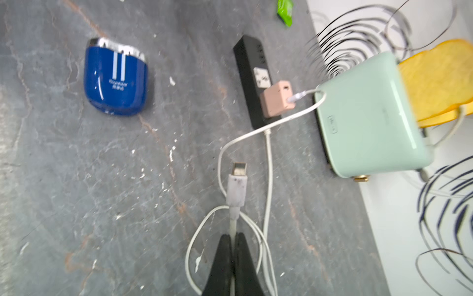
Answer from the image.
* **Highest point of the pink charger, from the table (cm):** 7.7
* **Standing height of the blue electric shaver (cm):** 3.3
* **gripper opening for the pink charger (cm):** 4.9
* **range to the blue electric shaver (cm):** 16.3
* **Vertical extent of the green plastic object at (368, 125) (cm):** 16.1
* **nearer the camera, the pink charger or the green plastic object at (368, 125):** pink charger
